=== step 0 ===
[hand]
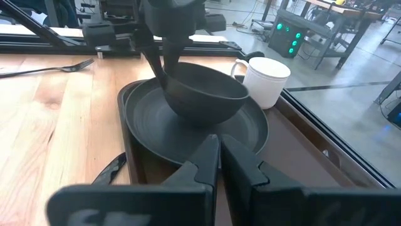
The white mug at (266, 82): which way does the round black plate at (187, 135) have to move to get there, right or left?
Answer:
Right
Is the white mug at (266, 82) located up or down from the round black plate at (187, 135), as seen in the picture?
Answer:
Up
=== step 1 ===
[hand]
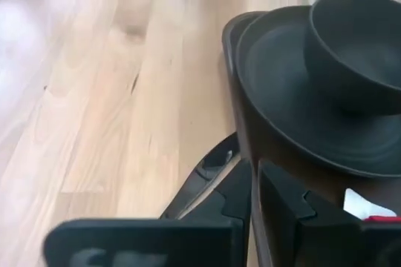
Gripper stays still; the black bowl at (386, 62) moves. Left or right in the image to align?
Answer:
Left
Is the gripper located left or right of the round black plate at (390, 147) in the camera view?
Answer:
Left
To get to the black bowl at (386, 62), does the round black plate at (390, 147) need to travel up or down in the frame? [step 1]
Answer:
Up
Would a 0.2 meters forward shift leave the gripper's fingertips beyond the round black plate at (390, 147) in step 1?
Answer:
Yes
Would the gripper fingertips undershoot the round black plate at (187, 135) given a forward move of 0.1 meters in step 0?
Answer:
Yes
